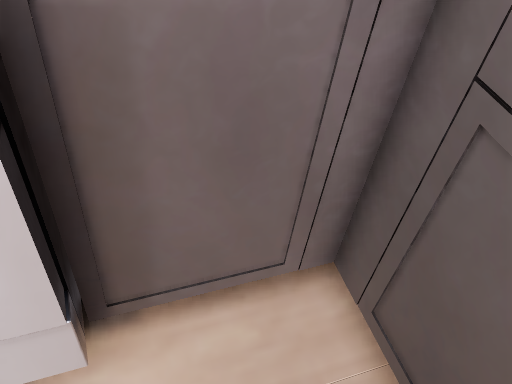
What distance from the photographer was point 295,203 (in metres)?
0.50

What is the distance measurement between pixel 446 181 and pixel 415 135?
5.2 cm

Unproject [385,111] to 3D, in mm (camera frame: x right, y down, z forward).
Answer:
(120, -74, 436)

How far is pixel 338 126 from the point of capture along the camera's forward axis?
16.90 inches

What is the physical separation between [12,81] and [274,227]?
30.3 cm

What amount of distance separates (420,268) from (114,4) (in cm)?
34.5

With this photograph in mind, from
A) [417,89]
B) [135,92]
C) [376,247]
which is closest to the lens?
[135,92]

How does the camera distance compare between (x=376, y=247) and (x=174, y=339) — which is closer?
(x=376, y=247)

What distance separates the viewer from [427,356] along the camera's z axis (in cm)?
46.3

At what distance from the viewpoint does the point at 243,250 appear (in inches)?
20.98

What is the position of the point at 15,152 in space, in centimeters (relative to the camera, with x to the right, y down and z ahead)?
(-16.2, -2.7, 31.7)

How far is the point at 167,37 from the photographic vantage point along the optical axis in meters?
0.31

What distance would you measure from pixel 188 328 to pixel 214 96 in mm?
388

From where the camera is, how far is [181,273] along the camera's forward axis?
0.53 m

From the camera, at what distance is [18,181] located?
31.3 centimetres

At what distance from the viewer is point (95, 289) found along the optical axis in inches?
19.19

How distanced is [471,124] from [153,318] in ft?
1.57

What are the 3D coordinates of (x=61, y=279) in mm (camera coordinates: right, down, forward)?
(-178, 80, 432)

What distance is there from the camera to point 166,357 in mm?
614

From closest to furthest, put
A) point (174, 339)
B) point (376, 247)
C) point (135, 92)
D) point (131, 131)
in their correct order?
point (135, 92)
point (131, 131)
point (376, 247)
point (174, 339)

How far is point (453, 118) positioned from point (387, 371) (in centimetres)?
39.8

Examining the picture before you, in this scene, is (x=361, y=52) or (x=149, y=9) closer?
(x=149, y=9)

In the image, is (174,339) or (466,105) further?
(174,339)
